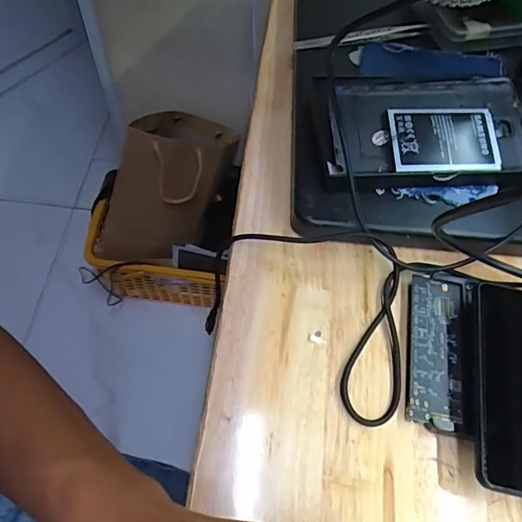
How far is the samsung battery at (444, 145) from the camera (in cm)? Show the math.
Edge pixels: (391, 142), (498, 143)
Real span ≈ 7.8 cm
Span in the image = √((498 − 391)² + (143 − 142)²) = 107 px
Focal length ≈ 450 px
Depth = focal length × real span ÷ span in the image = 450 × 7.8 ÷ 107 = 32.8 cm
